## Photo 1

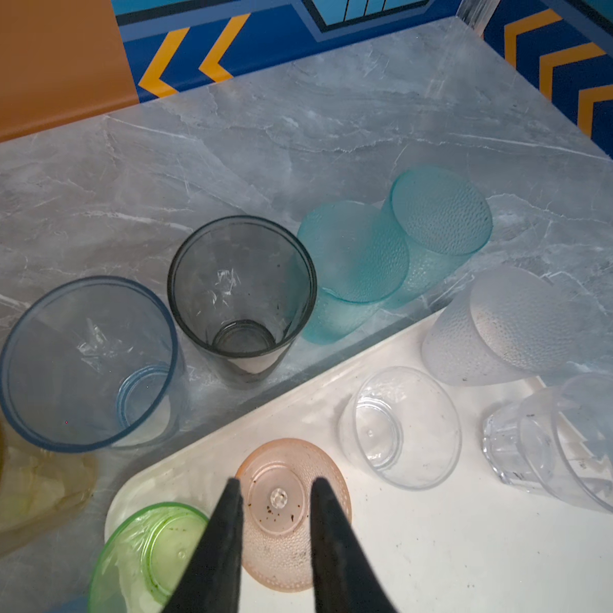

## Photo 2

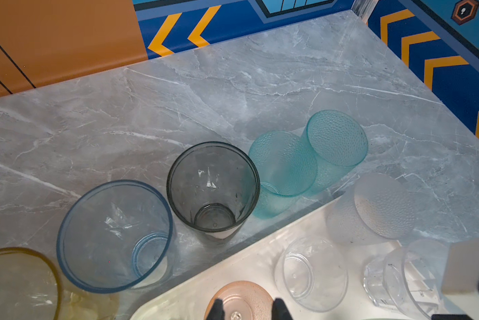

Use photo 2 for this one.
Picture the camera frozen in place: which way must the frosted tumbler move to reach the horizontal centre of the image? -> left
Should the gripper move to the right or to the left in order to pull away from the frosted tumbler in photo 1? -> left
